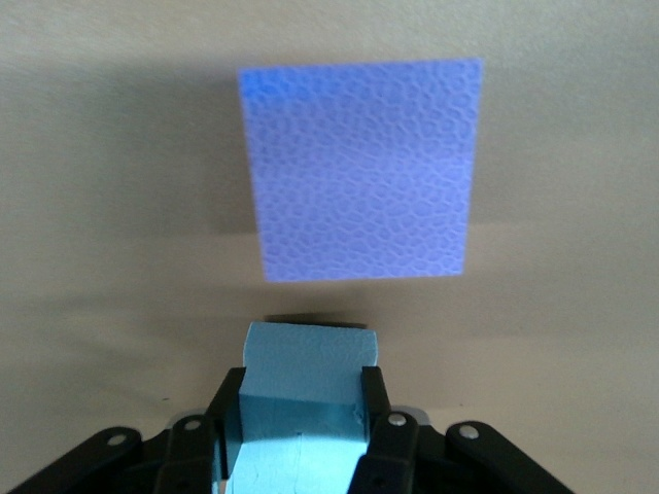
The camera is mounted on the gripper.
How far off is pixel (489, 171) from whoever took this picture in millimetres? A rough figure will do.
166 mm
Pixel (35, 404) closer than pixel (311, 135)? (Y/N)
N
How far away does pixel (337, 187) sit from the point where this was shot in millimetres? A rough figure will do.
160 mm
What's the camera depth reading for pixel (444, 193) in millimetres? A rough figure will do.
161 mm
